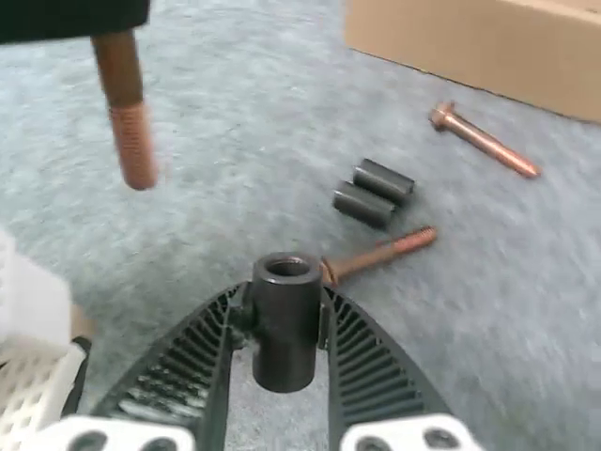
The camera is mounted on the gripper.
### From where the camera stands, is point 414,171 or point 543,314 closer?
point 543,314

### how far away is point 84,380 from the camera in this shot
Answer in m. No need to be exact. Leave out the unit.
0.23

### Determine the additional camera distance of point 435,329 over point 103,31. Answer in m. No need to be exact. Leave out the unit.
0.14

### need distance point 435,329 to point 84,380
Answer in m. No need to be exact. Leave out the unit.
0.19

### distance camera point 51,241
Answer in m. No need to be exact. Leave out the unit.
0.27

